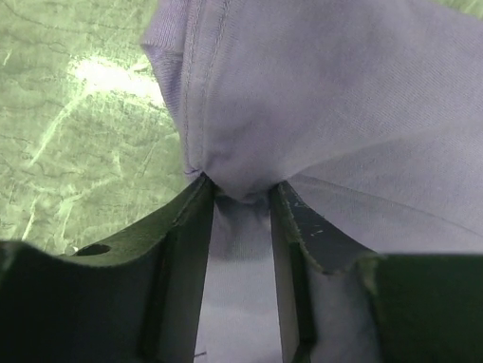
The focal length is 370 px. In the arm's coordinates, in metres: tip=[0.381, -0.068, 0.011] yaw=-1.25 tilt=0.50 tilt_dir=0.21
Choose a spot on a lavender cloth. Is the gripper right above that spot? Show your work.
Lavender cloth: at (407, 115)
Going straight down, the gripper lands at: (240, 179)
Gap right in the picture ≈ 0.064 m
Gap up in the picture ≈ 0.027 m
Picture right, in the arm's axes = (cos(yaw), sin(yaw)) = (cos(-1.25), sin(-1.25)) = (0.315, -0.949)
Picture up, in the arm's axes = (-sin(yaw), cos(yaw)) = (0.949, 0.315)
Move = gap right · picture right + gap up · picture up = 0.064 · (0.315, -0.949) + 0.027 · (0.949, 0.315) = (0.046, -0.052) m
Target = tip + move = (0.381, -0.068) + (0.046, -0.052) = (0.427, -0.120) m
Distance to move = √(0.046² + (-0.052)²) = 0.069 m
Lined up (within 0.02 m)? 0.069 ≥ 0.02, so no
